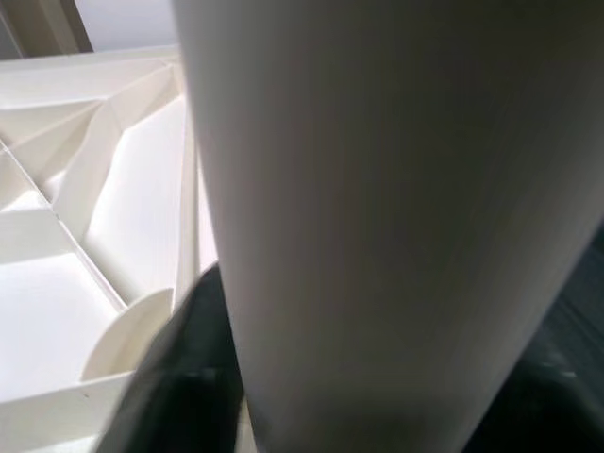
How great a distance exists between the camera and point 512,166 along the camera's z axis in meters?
0.042

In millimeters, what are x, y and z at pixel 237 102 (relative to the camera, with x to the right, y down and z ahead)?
(-8, -14, 45)

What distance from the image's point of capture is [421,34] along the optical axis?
0.117ft

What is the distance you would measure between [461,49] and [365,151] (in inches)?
0.52

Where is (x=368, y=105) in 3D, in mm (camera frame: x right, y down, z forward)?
(7, -12, 39)

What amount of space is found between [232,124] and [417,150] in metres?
0.022

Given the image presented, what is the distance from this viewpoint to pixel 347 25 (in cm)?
3.6

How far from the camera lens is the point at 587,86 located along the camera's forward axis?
0.124 feet

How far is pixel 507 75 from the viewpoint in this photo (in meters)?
0.037

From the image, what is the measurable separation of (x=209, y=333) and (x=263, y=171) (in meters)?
0.030

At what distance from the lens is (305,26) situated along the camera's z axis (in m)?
0.037

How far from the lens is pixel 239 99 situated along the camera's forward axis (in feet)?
0.145

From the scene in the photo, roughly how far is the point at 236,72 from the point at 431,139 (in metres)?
0.023

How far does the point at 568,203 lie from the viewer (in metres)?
0.046

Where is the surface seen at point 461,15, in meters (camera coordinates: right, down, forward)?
(0.015, -0.019, 0.035)

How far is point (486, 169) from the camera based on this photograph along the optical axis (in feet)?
0.137
